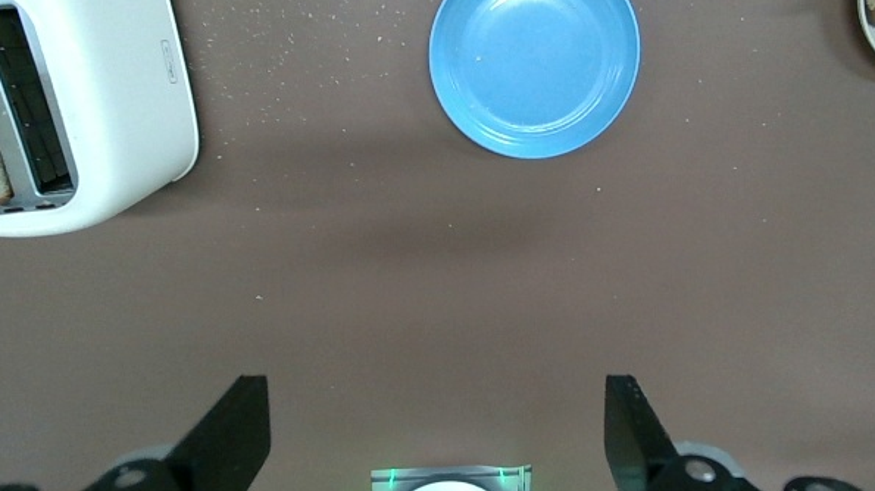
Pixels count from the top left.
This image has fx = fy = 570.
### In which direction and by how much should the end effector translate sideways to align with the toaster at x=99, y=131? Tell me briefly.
Should be 10.0 in left.

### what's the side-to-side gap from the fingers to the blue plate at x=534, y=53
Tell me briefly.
Roughly 2.6 in right.

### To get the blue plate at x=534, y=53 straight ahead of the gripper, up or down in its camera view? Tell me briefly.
Direction: up.

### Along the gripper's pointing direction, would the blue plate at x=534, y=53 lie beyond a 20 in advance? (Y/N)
N

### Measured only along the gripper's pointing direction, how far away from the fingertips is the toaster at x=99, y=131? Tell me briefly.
9.3 in.

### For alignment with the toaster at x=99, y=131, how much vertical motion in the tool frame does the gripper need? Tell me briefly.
2.7 in up.

